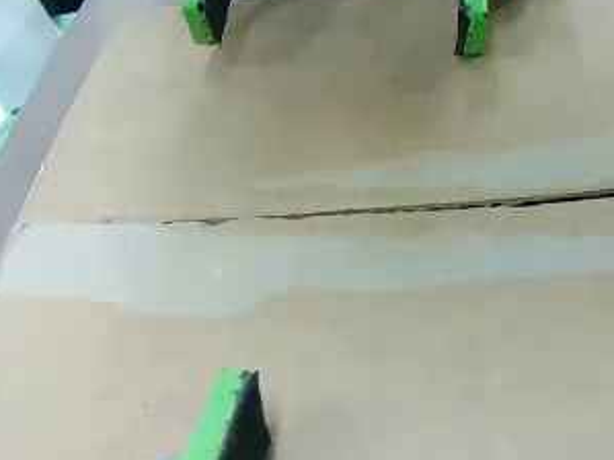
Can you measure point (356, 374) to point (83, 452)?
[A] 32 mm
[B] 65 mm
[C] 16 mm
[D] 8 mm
[B] 65 mm

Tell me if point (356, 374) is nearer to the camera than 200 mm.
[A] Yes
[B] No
[A] Yes

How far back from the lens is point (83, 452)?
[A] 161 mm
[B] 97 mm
[A] 161 mm

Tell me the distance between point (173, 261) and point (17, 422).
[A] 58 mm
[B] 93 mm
[A] 58 mm

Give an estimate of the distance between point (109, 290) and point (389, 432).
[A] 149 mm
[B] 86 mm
[B] 86 mm

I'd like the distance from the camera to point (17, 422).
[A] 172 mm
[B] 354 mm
[A] 172 mm

